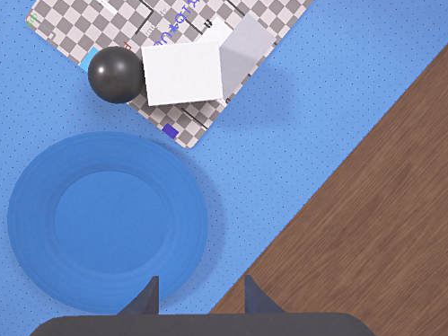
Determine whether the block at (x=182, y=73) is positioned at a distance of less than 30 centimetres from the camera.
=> Nope
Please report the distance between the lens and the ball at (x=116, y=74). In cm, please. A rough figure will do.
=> 34 centimetres
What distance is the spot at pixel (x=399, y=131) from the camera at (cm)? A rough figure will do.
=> 114 centimetres
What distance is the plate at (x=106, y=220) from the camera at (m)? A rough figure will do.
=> 0.44 metres
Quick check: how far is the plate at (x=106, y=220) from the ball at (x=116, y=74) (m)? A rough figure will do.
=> 0.18 metres
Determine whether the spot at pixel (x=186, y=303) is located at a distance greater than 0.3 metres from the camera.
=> Yep
